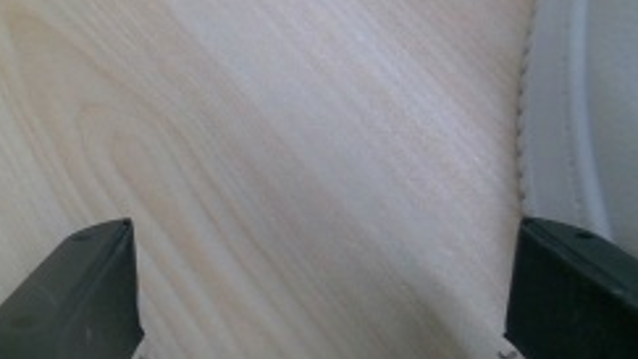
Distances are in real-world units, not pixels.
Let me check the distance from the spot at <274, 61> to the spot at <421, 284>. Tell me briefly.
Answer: It comes to 70 millimetres.
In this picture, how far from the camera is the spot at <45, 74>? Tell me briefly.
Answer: 158 millimetres or so.
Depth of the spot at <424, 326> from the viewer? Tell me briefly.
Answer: About 139 millimetres from the camera.
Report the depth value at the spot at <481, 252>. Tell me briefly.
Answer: 142 millimetres from the camera.
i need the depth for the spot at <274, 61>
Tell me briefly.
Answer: About 155 millimetres from the camera.
